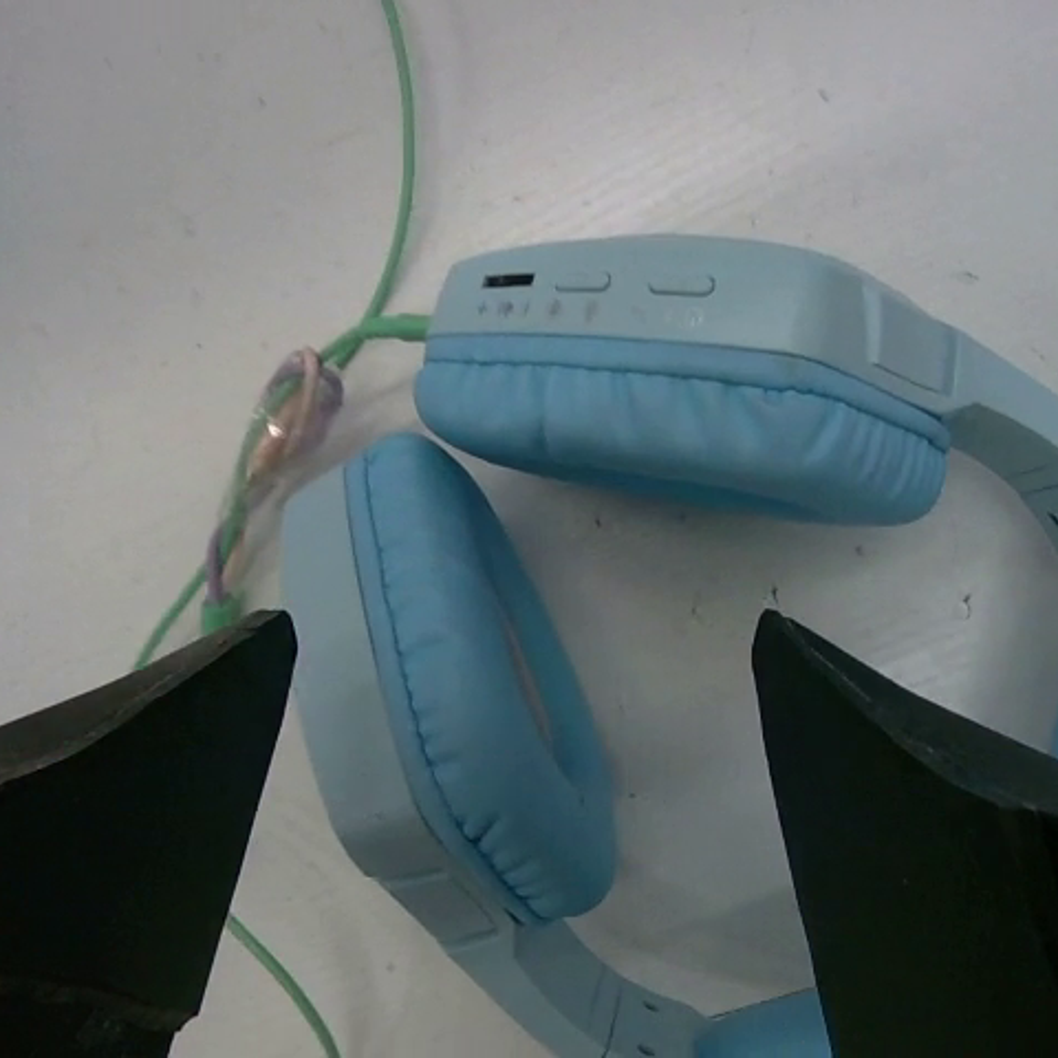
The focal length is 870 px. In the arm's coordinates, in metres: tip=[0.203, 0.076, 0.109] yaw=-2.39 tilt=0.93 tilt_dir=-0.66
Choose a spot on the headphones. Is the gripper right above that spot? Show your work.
Headphones: pixel (679, 419)
Going straight down, the gripper lands at: (607, 611)
Error right in the picture ≈ 0.025 m
Error up in the picture ≈ 0.041 m
Picture right, in the arm's axes = (cos(yaw), sin(yaw)) = (cos(-2.39), sin(-2.39)) = (-0.731, -0.683)
Picture up, in the arm's axes = (-sin(yaw), cos(yaw)) = (0.683, -0.731)
Move = error right × picture right + error up × picture up = 0.025 × (-0.731, -0.683) + 0.041 × (0.683, -0.731) = (0.010, -0.047) m
Target = tip + move = (0.203, 0.076) + (0.010, -0.047) = (0.213, 0.029) m
Length of the move = √(0.010² + (-0.047)²) = 0.048 m
Lined up (within 0.02 m)? 0.048 ≥ 0.02, so no
